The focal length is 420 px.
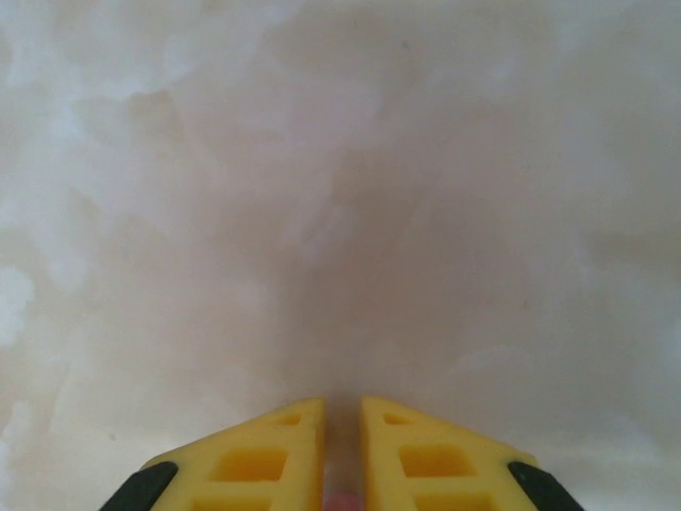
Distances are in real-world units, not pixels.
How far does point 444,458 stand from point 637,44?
90 millimetres

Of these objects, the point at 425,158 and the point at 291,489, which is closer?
the point at 291,489

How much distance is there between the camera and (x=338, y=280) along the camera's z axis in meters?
0.092

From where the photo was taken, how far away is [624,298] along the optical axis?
0.087 meters

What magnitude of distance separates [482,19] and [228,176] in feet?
0.209

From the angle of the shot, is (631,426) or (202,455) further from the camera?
(631,426)

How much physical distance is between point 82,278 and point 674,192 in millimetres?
131

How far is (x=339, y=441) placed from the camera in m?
0.094

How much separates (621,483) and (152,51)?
14.0cm

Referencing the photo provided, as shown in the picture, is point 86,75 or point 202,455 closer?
point 202,455

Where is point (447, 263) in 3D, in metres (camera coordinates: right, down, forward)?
(0.023, 0.001, 0.090)

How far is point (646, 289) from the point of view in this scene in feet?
0.285

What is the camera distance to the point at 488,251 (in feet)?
0.292

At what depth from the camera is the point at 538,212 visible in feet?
0.288

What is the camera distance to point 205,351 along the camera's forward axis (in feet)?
0.313

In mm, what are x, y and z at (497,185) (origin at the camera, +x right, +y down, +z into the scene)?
(33, -16, 88)

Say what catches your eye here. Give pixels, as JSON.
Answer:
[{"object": "pinkish earbud", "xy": [341, 503]}]

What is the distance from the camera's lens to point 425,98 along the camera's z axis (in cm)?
8.9
